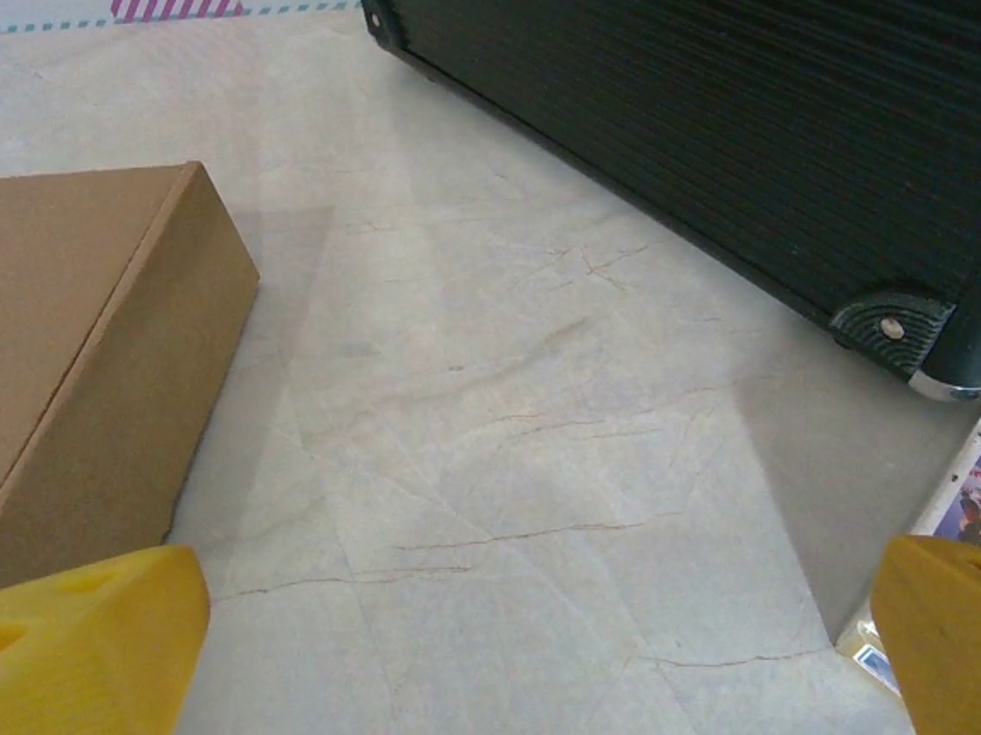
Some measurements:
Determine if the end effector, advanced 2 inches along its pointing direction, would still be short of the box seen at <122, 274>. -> Yes.
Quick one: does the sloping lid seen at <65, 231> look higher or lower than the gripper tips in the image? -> Higher.
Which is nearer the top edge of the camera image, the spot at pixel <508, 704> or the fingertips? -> The fingertips.
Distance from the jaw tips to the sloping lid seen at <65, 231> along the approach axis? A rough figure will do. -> About 4 inches.
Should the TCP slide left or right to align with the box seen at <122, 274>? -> Left.
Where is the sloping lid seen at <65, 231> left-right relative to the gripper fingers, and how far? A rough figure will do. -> Left 5 inches.
